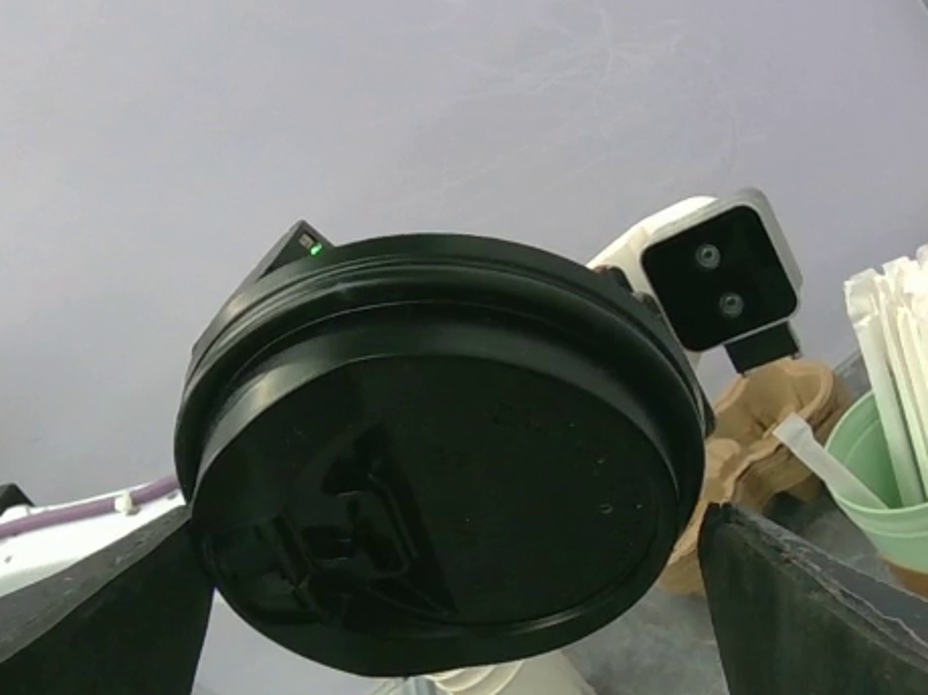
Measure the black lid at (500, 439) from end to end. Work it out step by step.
Physical size ≈ 7.6 cm
Opposite edges: (187, 490), (700, 407)
Apparent size = √((700 - 187)² + (490 - 407)²) = 520 px
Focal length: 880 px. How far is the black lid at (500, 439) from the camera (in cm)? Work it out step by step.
Depth = focal length · physical size / apparent size = 880 · 7.6 / 520 = 12.9 cm
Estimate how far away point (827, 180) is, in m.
0.80
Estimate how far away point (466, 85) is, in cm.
71.7
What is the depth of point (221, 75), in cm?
68.5
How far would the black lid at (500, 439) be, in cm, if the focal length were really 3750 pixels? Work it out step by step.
Depth = focal length · physical size / apparent size = 3750 · 7.6 / 520 = 54.8 cm
